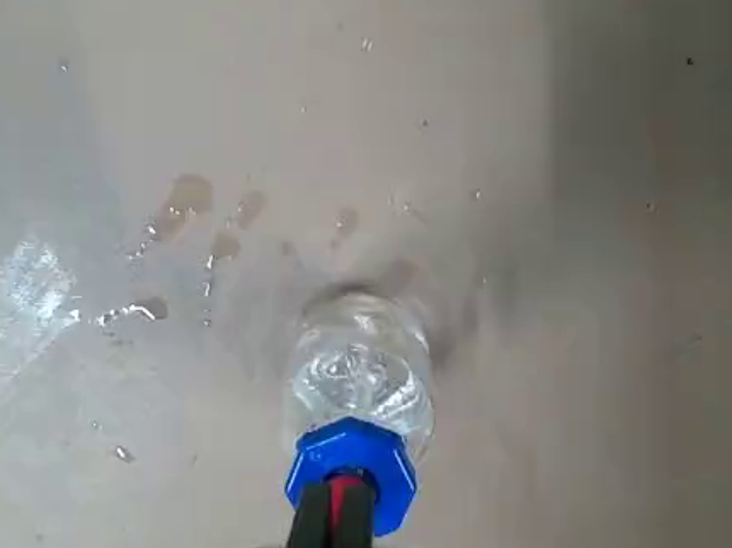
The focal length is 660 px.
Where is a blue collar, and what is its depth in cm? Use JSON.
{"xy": [351, 462], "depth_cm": 17.5}
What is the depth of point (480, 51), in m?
0.250
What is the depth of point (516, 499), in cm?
30.0
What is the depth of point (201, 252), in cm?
27.3
